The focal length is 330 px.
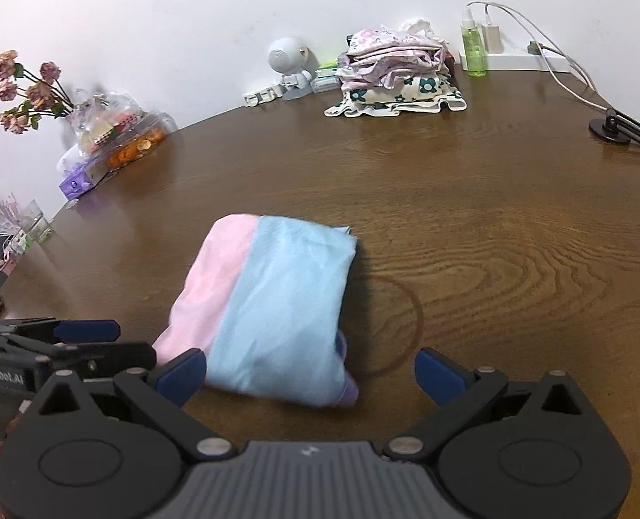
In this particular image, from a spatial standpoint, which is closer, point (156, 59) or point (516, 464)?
point (516, 464)

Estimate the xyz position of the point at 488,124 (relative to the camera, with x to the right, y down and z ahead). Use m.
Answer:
(0.200, -0.162, 0.328)

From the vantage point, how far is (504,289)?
0.185 metres

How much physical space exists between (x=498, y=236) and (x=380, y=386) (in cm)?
13.9

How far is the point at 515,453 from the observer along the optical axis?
43 mm

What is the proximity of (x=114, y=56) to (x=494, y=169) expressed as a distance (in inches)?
39.30

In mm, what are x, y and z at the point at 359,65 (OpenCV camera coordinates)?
(54, -259, 380)

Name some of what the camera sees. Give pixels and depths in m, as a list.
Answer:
- green spray bottle (473, 45): 0.422 m

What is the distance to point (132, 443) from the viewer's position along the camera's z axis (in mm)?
46

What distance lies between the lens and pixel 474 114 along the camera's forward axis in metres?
0.354

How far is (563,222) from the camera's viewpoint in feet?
0.660

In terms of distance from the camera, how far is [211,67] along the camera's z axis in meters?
0.673

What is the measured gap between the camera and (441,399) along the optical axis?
10.4 centimetres

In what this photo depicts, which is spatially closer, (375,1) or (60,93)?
(375,1)

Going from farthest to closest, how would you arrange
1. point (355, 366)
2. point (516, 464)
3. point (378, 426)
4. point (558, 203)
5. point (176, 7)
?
point (176, 7), point (558, 203), point (355, 366), point (378, 426), point (516, 464)

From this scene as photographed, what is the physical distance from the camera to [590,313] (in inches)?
5.84

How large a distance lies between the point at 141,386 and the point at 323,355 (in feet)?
0.309

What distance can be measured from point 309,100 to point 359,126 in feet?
0.700
